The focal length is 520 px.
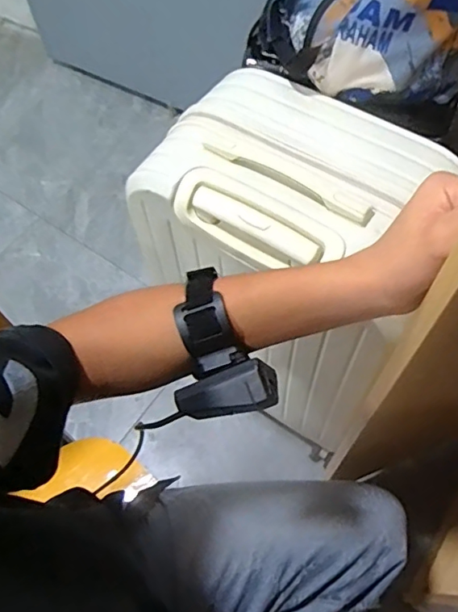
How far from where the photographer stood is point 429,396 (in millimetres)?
907

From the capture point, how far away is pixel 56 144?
62.12 inches

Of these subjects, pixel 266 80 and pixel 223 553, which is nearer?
pixel 223 553

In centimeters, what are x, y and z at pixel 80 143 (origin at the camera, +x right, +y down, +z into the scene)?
(-44.4, -48.5, 157.7)

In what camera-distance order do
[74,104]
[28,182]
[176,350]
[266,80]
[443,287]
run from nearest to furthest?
[443,287] < [176,350] < [266,80] < [28,182] < [74,104]

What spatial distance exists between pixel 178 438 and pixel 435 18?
2.910ft

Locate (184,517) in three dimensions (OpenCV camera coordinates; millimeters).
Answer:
(-50, 234, 578)

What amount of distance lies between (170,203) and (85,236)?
0.813 meters

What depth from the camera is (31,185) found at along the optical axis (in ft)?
4.867

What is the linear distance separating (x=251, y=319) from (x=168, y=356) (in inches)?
2.61

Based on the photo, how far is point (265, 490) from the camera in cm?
61.8

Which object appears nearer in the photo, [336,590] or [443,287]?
[443,287]

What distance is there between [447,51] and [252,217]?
30.3 centimetres

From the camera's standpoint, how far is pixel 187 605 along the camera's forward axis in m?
0.550

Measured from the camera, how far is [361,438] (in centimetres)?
98.0

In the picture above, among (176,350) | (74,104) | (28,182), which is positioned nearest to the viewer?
(176,350)

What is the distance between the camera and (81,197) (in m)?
1.458

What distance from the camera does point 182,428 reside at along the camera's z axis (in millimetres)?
1141

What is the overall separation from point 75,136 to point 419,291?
58.71 inches

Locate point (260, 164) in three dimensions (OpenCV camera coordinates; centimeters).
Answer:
(3.7, -16.4, 61.0)

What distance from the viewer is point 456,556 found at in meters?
0.899

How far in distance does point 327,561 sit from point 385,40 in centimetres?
59.6
